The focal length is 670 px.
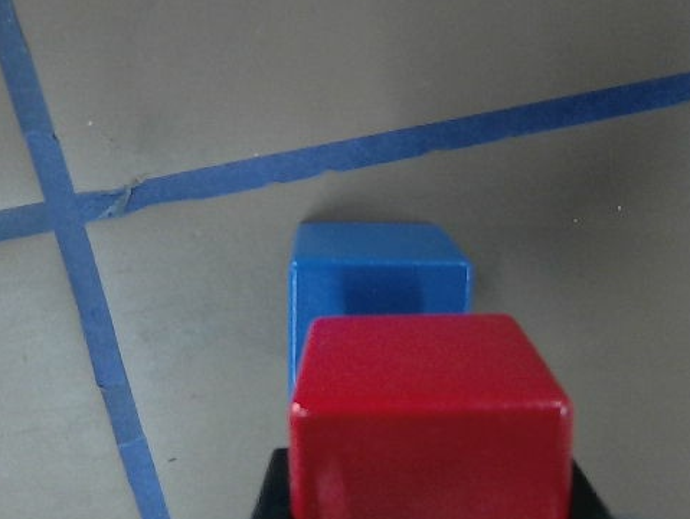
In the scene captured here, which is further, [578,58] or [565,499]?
[578,58]

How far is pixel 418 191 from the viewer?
0.22 m

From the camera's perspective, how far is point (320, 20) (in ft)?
0.68

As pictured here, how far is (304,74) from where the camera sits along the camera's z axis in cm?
21.2

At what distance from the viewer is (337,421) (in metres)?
0.13

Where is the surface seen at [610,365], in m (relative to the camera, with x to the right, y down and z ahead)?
(0.096, 0.038, 0.241)

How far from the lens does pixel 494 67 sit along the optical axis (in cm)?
21.3

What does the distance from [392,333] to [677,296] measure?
134 millimetres

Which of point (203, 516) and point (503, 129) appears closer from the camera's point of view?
point (503, 129)

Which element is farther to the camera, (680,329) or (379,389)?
(680,329)

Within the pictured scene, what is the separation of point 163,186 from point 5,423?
0.10 metres

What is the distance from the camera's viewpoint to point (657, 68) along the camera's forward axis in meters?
0.21

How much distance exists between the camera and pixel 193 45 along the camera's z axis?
209mm

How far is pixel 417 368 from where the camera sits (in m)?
0.14

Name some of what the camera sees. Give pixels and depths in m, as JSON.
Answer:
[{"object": "red block", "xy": [429, 450], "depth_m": 0.126}, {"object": "blue block", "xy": [379, 273], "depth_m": 0.178}]

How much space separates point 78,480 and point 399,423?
0.17m

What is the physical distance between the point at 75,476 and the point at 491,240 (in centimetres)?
17.0

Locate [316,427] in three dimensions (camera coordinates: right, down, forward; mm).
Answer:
(-5, 31, 126)
